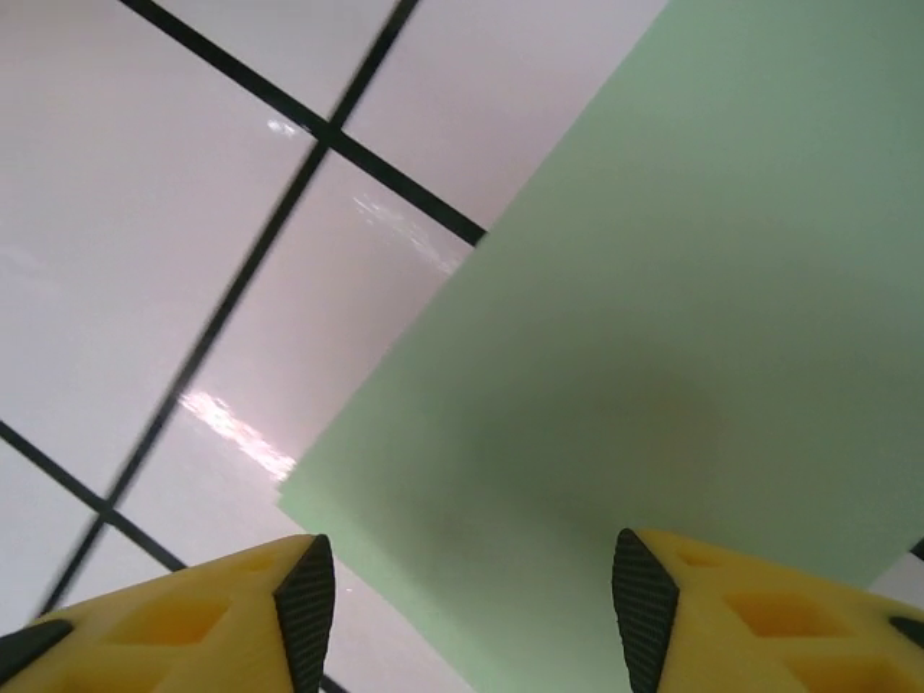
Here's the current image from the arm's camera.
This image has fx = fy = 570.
Prompt: The green paper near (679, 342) - right of the hand or not?
Response: yes

Prompt: What's the remaining forward stroke to the green paper in m? Roughly is fine.
Response: 0.03

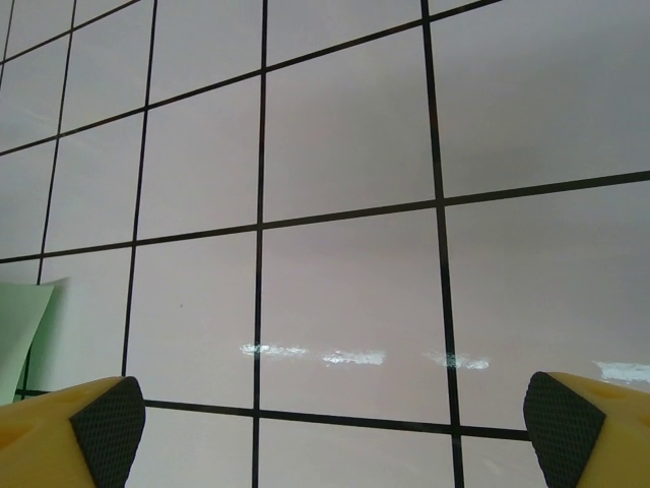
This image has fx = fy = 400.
Prompt: The pale green paper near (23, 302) - right of the hand or not?
Response: no

Prompt: What's the remaining forward stroke to the pale green paper in m? Roughly is fine.
Response: 0.19

